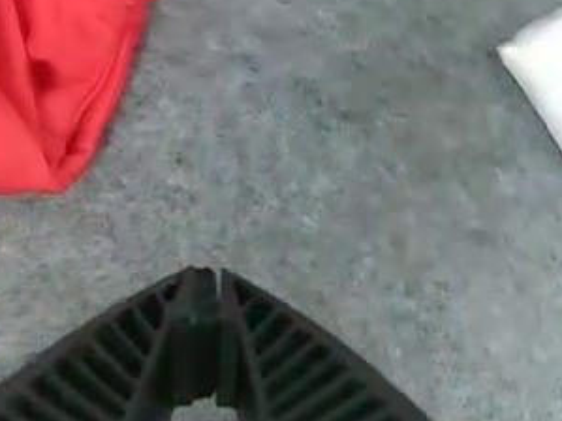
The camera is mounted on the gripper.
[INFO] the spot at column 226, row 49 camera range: 0.266 m
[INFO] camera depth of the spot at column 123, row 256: 0.262 m
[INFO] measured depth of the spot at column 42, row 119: 0.253 m
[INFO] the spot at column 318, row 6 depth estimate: 0.271 m
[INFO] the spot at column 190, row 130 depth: 0.264 m
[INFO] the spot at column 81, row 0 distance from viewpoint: 0.251 m
